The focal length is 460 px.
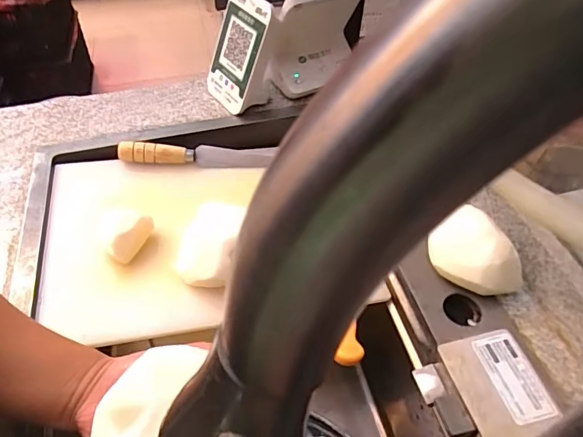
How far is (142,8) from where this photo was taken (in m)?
2.362

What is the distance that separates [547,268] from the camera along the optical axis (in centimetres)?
43.1

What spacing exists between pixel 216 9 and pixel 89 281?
2.069m

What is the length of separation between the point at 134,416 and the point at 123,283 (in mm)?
197

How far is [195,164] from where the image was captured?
61.0cm

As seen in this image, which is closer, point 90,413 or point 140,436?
point 140,436

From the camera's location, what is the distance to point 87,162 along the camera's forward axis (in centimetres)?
58.5

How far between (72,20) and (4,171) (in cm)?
135.2

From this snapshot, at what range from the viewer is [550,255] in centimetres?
42.7

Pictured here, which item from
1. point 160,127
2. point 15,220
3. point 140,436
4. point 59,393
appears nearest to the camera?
point 140,436

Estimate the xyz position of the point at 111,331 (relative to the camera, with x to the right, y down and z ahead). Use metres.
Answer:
(-0.178, 0.112, 0.440)

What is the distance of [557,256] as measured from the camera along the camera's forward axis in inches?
16.61

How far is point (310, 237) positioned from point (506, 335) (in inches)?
15.74

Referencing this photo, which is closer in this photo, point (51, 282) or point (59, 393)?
point (59, 393)

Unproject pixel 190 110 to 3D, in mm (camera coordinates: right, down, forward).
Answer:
(-146, -156, 648)

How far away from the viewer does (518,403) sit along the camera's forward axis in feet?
1.248

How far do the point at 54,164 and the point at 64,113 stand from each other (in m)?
0.107

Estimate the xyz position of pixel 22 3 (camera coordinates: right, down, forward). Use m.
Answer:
(-0.912, -0.729, 1.482)

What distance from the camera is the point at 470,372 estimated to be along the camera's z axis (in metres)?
0.401

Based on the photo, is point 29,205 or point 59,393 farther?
point 29,205

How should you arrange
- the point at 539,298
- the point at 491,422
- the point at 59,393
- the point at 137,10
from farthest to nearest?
the point at 137,10 > the point at 539,298 > the point at 491,422 > the point at 59,393

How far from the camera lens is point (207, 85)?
2.196 ft

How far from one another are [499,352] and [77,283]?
1.348 ft
